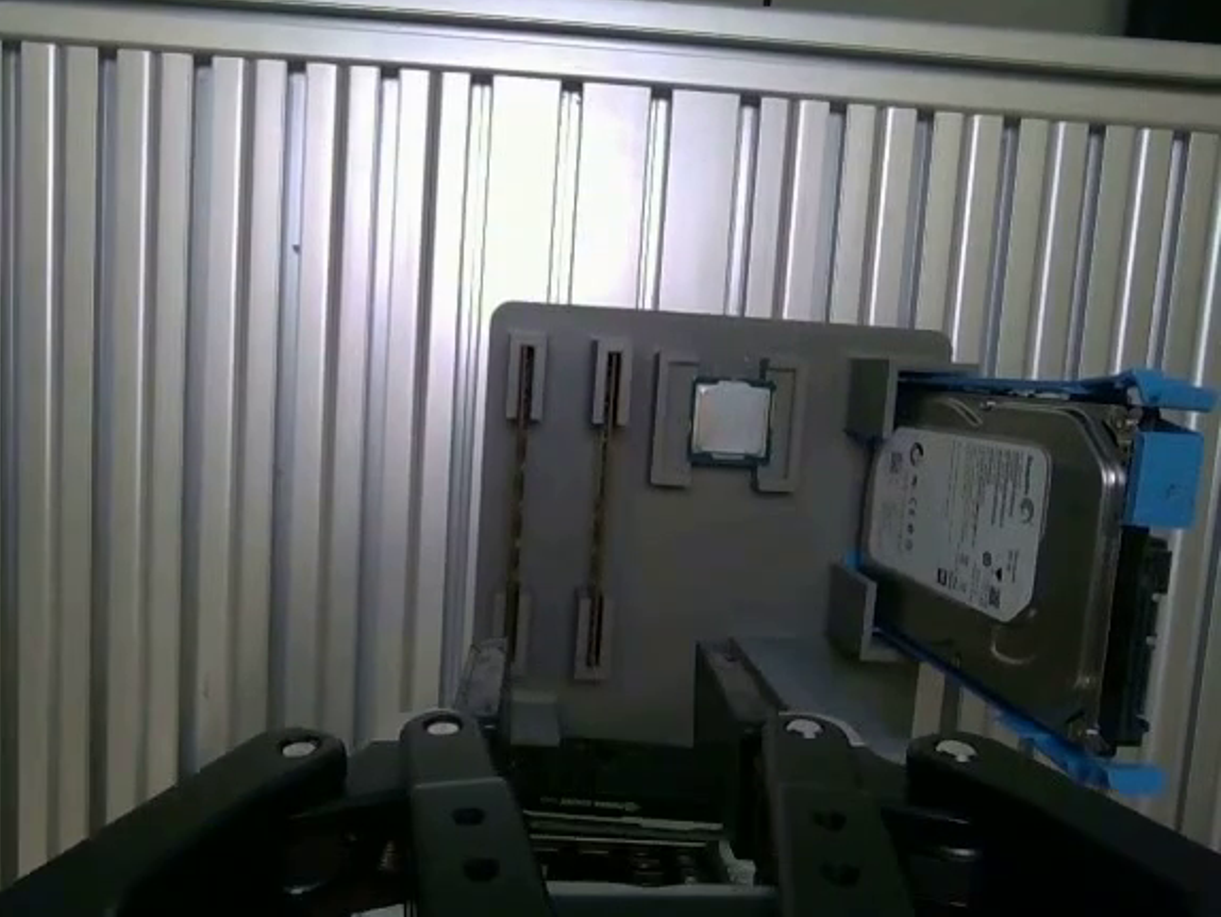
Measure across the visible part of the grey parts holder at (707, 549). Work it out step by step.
Actual span ≈ 16.8 cm
Edge pixels: (480, 514), (855, 540)
Span in pixels = √((855 − 480)² + (540 − 514)²) = 376 px
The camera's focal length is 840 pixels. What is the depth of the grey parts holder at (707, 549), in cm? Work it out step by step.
Distance from the camera = focal length × actual span ÷ span in pixels = 840 × 16.8 ÷ 376 = 37.5 cm
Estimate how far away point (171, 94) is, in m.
0.354
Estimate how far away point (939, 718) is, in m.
0.395
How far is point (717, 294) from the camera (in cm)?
37.0
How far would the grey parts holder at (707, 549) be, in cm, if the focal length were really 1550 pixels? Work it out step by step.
Distance from the camera = focal length × actual span ÷ span in pixels = 1550 × 16.8 ÷ 376 = 69.3 cm
